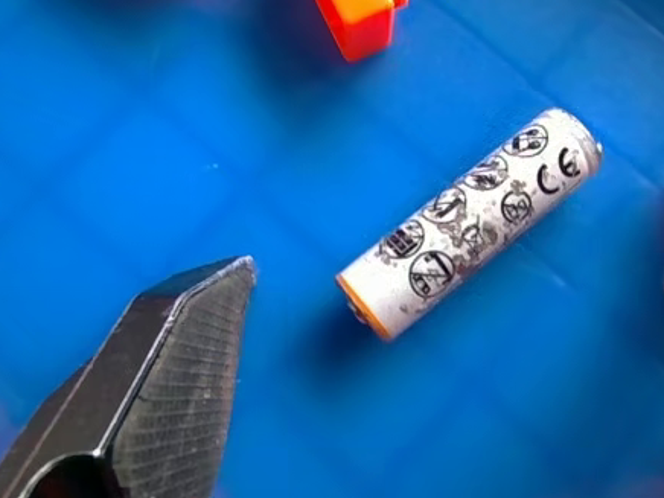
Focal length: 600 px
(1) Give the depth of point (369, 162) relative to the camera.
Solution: I'd say 11.4 cm.
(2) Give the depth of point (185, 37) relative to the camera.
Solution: I'd say 11.8 cm.
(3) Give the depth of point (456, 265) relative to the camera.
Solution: I'd say 9.9 cm.
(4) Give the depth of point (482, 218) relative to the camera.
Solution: I'd say 9.9 cm.
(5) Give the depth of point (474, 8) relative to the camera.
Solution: I'd say 11.8 cm.
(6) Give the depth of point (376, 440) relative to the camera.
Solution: I'd say 10.4 cm.
